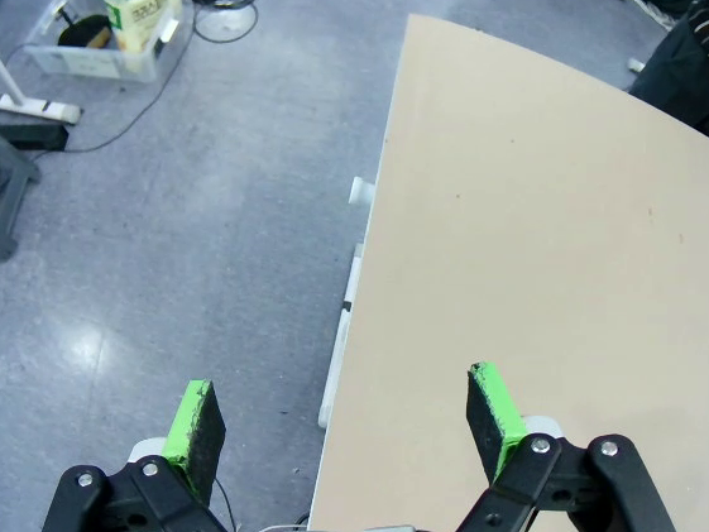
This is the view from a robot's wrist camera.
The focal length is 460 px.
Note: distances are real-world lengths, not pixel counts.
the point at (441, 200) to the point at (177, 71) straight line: 1418 mm
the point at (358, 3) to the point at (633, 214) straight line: 1581 mm
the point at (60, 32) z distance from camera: 1387 mm
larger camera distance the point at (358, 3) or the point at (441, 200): The point at (358, 3)
